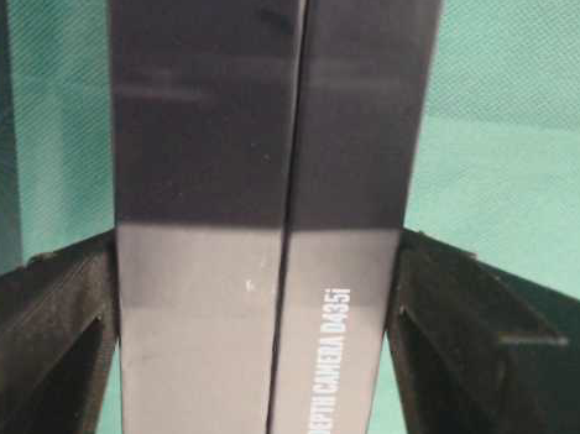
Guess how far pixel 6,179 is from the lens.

Estimated at 9.5in.

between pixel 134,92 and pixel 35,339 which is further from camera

pixel 134,92

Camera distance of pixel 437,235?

Around 10.3in.

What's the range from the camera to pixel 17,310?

The depth is 4.1in.

